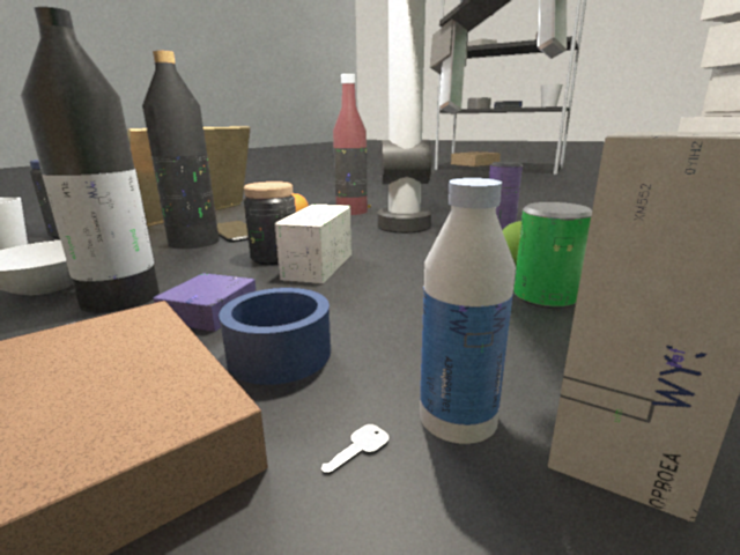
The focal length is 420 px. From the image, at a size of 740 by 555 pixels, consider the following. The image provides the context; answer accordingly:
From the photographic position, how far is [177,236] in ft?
2.362

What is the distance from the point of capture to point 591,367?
0.227 metres

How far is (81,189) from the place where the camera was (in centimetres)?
43.5

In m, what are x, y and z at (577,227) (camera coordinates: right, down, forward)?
(0.220, -0.053, 0.443)

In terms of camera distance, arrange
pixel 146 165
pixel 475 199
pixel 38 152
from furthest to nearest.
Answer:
pixel 146 165, pixel 38 152, pixel 475 199

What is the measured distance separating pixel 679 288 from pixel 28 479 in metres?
0.320

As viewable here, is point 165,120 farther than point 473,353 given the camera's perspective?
Yes

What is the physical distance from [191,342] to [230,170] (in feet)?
2.633

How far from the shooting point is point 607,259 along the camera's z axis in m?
0.207

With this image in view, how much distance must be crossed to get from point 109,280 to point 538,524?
1.562 feet

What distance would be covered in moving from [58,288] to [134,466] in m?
0.446

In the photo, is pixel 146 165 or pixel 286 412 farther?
pixel 146 165

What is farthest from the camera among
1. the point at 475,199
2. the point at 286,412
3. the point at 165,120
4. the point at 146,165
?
the point at 146,165

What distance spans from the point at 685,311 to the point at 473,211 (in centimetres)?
11.3

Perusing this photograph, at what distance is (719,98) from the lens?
1.075 metres

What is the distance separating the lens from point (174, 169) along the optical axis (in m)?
0.680

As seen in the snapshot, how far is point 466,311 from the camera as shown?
24.7 centimetres

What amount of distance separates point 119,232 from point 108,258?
0.102 feet

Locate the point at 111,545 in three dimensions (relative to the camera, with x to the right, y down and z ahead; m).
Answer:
(-0.130, 0.134, 0.210)

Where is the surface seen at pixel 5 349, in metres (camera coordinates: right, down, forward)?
(-0.276, 0.055, 0.316)

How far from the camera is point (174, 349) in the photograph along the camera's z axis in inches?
12.32

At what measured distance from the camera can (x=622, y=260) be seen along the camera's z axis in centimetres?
20.3
